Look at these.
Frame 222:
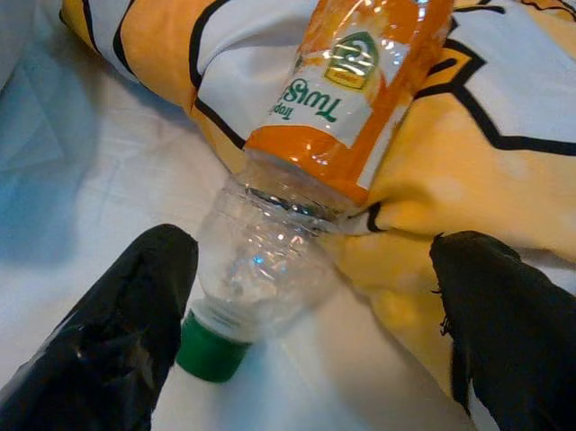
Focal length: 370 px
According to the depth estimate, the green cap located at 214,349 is 141 mm from the camera.
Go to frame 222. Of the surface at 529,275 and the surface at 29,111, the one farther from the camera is the surface at 29,111.
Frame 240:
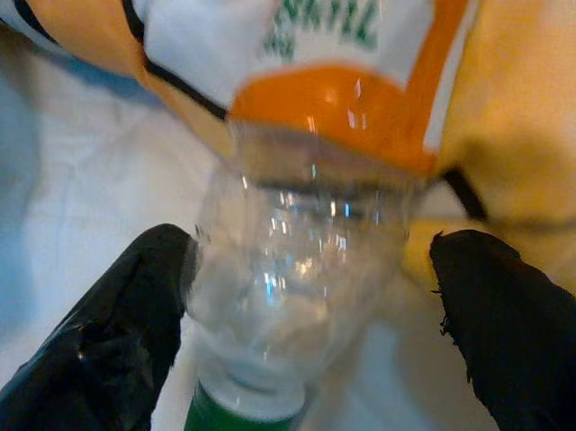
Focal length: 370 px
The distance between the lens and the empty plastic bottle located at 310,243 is 86 mm.
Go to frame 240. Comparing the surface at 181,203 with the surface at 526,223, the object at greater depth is the surface at 181,203.
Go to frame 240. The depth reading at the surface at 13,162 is 167 mm.
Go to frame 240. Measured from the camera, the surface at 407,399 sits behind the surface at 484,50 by 36 mm.
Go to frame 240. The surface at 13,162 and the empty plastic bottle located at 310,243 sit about 156 mm from each other.
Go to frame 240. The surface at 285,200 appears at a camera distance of 86 mm.
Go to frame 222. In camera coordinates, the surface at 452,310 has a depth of 93 mm.
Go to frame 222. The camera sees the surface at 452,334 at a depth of 93 mm.
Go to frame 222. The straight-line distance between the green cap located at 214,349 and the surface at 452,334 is 88 mm.
